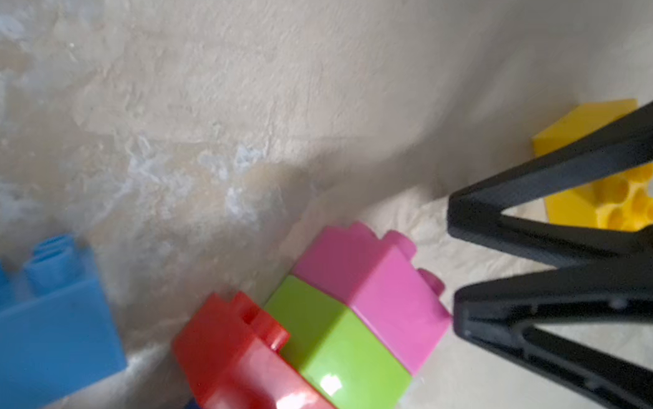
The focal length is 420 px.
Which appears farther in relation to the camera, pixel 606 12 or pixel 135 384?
pixel 606 12

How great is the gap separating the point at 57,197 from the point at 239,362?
5.4 centimetres

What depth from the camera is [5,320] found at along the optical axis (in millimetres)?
61

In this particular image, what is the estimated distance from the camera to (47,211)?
85 millimetres

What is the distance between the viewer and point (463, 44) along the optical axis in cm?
14.5

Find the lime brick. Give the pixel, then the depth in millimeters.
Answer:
[337, 369], 102 millimeters

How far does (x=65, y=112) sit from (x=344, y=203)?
0.254 feet

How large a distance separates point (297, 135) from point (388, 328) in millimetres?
53

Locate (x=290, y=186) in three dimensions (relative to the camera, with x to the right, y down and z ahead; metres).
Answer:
(-0.011, -0.005, 0.117)

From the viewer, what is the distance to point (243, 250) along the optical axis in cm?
11.2

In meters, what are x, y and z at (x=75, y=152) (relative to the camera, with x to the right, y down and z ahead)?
(-0.057, -0.011, 0.087)

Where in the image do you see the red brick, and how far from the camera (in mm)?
(279,401), 93 mm

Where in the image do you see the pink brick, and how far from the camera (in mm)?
(376, 284), 108 mm

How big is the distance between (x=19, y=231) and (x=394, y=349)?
0.094 metres

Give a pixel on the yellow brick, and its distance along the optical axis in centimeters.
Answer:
(602,195), 16.6 centimeters

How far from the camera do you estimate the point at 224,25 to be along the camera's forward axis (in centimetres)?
10.3

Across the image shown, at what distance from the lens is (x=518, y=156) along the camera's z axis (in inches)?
6.45

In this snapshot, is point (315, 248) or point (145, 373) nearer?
point (145, 373)

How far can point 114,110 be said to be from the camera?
0.298ft

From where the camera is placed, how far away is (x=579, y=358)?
10.8cm

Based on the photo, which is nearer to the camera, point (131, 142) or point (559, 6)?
point (131, 142)
